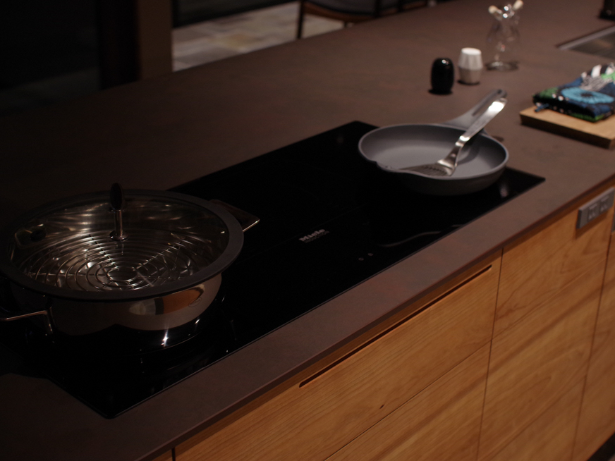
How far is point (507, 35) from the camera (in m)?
2.151
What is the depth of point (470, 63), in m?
2.065
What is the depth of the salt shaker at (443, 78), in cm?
202.1
